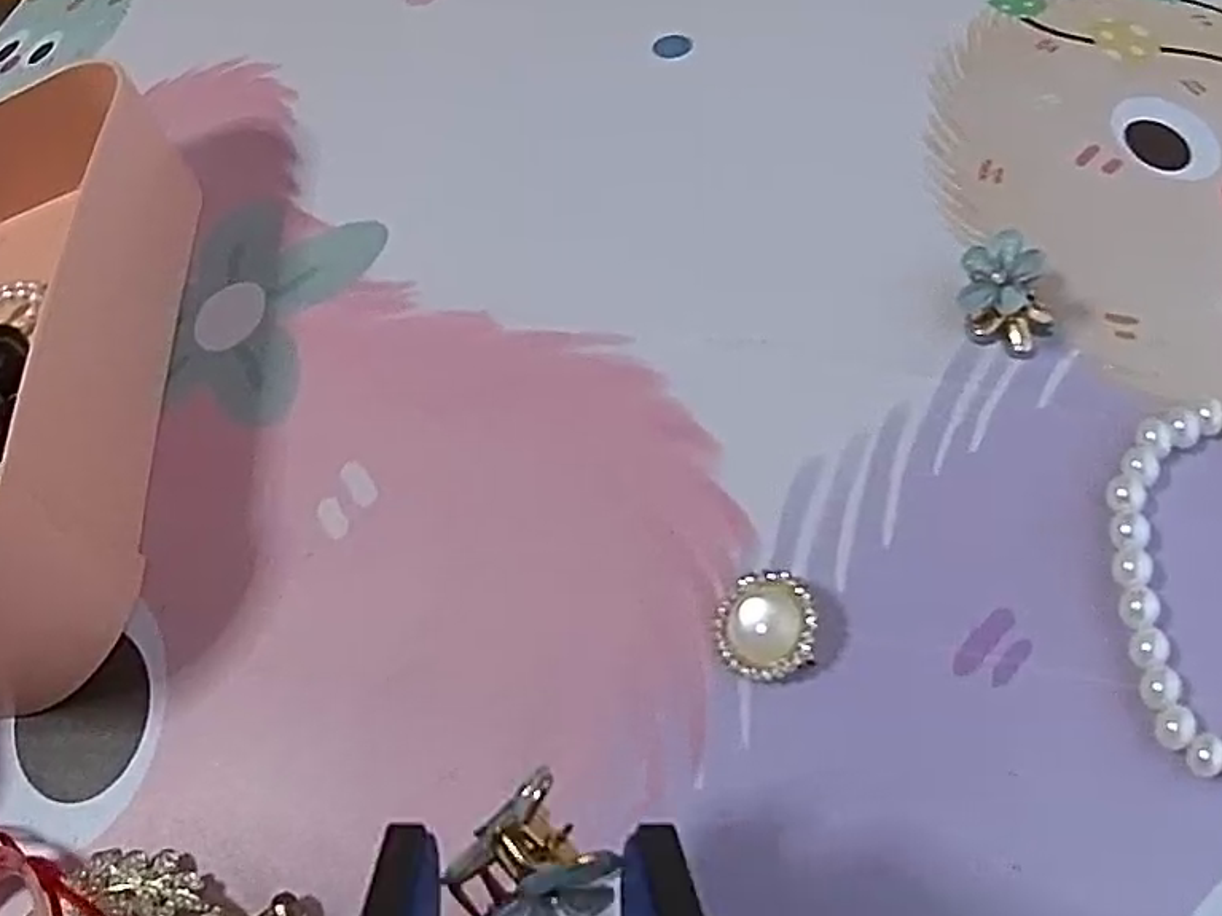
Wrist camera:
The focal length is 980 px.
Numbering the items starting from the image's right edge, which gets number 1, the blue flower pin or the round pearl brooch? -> the blue flower pin
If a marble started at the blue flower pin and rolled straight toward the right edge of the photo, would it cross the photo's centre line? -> no
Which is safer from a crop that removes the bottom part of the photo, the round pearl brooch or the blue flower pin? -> the blue flower pin
